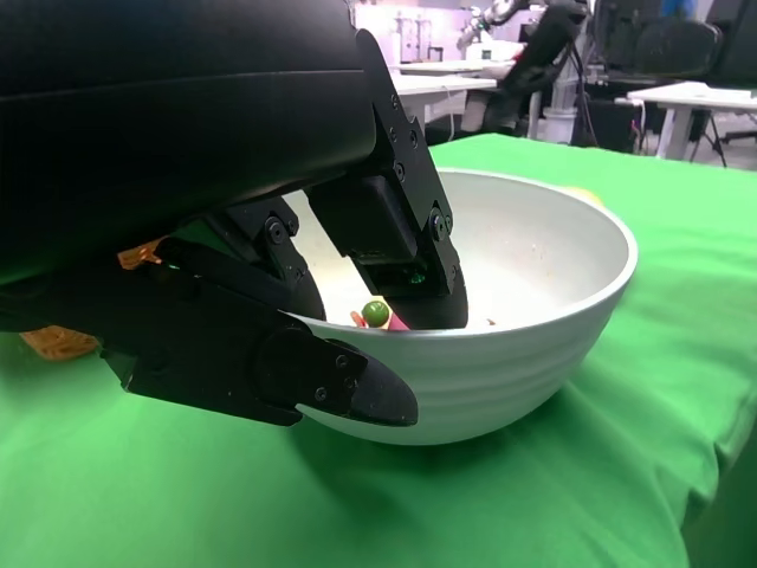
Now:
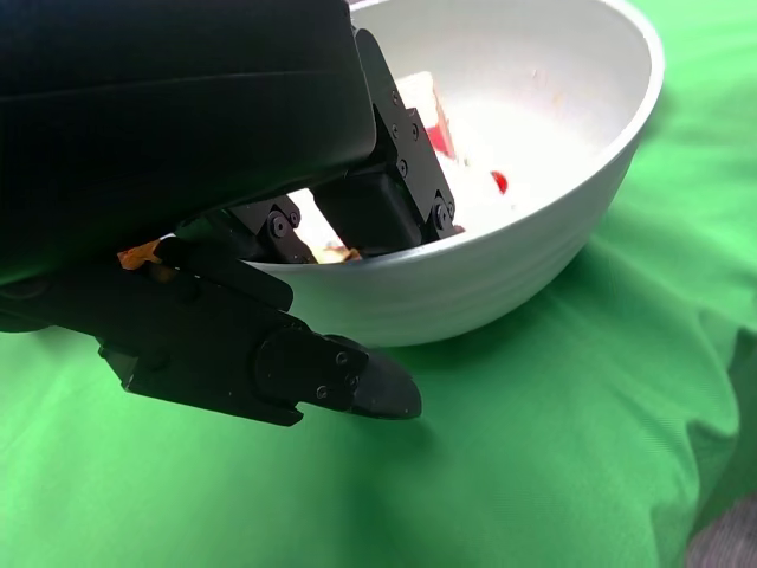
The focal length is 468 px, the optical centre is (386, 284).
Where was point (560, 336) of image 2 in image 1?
[532, 471]
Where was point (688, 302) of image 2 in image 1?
[648, 458]
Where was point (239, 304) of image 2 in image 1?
on the gripper
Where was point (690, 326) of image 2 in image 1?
[649, 480]
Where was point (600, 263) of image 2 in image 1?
[571, 409]
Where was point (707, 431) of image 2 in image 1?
out of view
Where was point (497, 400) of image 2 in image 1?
[471, 524]
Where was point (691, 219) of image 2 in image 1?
[650, 383]
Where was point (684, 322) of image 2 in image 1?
[644, 476]
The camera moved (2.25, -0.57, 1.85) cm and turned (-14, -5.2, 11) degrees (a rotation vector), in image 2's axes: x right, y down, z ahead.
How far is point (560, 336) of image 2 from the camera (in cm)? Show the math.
Match in image 1: (532, 471)
Lens distortion: small
With the camera's turn undone = (532, 471) rotated by (14, 5.2, -11) degrees = (592, 319)
Parallax in x = 592 - 560 = 32 px
Pixels from centre = 592 - 386 = 206 px
Depth = (focal length * move right - pixels from centre * move ahead) / parallax = (468 * 2.25 - 206 * 1.85) / 32 = (1053 - 381.1) / 32 = 671.9 / 32 = 21.0 cm
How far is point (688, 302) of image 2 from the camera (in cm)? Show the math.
Match in image 1: (648, 458)
Lens distortion: small
With the camera's turn undone = (648, 458) rotated by (14, 5.2, -11) degrees = (711, 287)
Parallax in x = 711 - 688 = 23 px
Pixels from centre = 711 - 386 = 325 px
Depth = (focal length * move right - pixels from centre * move ahead) / parallax = (468 * 2.25 - 325 * 1.85) / 23 = (1053 - 601.25) / 23 = 451.75 / 23 = 19.6 cm
